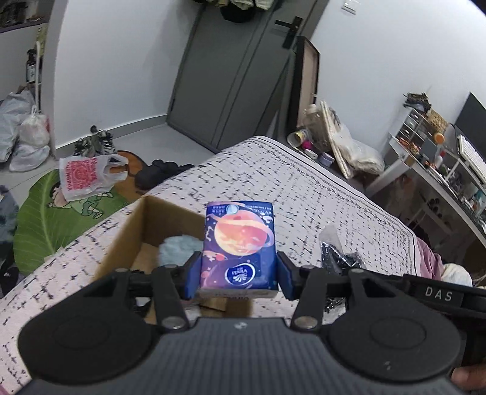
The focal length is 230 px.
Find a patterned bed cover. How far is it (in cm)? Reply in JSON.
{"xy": [258, 169], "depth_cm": 59.3}
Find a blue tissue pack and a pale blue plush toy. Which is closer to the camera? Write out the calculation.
Blue tissue pack: at (238, 266), depth ≈ 14.0 cm
Pale blue plush toy: at (176, 250), depth ≈ 24.8 cm
Compare the depths: 14.0 < 24.8
Closer: blue tissue pack
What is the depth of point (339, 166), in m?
0.86
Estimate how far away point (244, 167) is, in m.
0.56
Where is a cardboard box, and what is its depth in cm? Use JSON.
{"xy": [155, 220], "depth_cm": 28.7}
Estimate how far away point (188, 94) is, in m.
1.45
